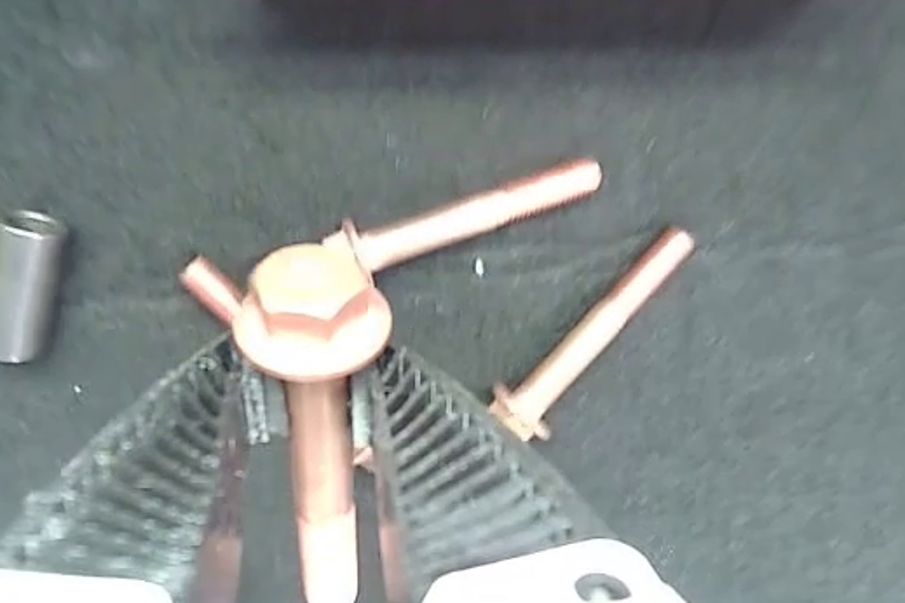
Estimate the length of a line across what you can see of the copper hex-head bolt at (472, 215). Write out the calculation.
True size: about 6.4 cm
Endpoints: (351, 248), (601, 182)
Size in the image = sqrt((601 - 351)^2 + (248 - 182)^2) = 259 px
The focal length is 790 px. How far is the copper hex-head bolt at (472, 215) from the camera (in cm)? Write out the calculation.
Distance = focal length * true size / size in the image = 790 * 6.4 / 259 = 19.5 cm
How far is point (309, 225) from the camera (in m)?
0.195
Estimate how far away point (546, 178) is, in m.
0.193
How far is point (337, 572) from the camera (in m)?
0.143
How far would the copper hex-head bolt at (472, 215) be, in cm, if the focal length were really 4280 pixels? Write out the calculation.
Distance = focal length * true size / size in the image = 4280 * 6.4 / 259 = 105.8 cm
